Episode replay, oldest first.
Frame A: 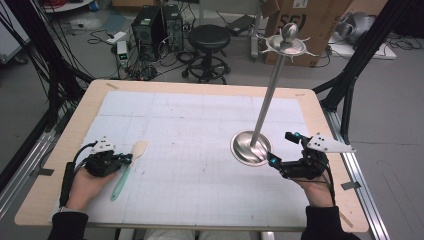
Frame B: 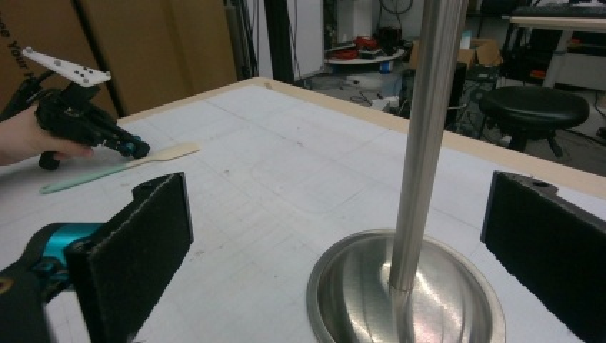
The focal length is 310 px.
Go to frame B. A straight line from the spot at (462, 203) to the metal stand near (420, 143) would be 20 centimeters long.
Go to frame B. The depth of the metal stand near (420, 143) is 17 centimeters.
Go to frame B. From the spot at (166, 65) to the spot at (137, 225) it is 204 centimeters.
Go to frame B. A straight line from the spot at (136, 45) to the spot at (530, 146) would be 198 centimeters long.
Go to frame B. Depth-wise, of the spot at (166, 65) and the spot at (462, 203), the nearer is the spot at (462, 203).
